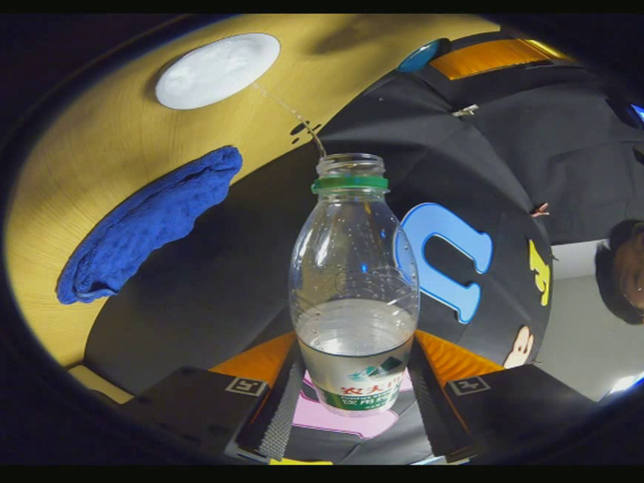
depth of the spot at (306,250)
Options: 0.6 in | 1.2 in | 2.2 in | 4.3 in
4.3 in

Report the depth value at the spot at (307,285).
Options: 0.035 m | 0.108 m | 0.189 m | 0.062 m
0.108 m

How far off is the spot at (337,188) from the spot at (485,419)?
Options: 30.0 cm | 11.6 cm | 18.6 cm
11.6 cm

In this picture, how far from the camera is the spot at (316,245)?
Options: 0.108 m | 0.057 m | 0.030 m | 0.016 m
0.108 m

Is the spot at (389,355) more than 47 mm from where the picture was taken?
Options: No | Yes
Yes

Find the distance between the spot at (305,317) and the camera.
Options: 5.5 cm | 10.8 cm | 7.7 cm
10.8 cm

